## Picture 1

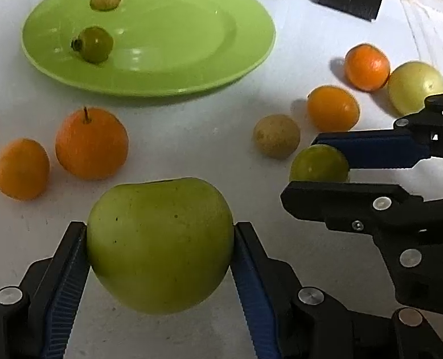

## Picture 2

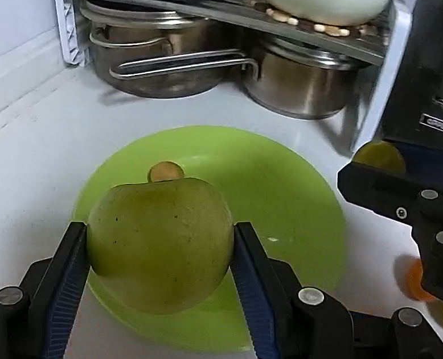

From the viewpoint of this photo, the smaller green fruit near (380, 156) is 16 cm away.
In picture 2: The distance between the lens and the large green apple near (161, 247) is 10 cm.
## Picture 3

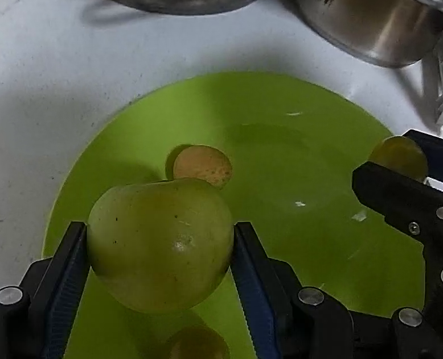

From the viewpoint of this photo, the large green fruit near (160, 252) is 10 cm away.
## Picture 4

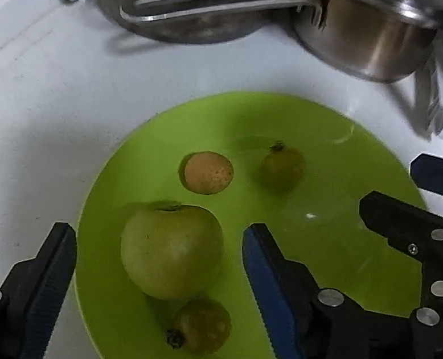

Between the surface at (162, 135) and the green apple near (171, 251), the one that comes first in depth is the green apple near (171, 251).
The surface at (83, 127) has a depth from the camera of 24 cm.
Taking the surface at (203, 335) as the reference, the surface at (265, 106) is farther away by 9 cm.
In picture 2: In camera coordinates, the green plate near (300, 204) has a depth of 30 cm.
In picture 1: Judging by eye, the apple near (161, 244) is 10 cm from the camera.
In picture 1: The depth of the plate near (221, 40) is 28 cm.
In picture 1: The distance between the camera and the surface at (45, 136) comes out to 20 cm.
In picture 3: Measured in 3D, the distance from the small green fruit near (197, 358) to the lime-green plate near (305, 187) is 11 cm.
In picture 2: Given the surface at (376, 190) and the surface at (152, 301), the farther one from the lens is the surface at (376, 190).
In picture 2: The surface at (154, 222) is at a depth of 10 cm.
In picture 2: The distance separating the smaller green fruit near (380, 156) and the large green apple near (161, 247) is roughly 12 cm.
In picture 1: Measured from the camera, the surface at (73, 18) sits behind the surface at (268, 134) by 7 cm.
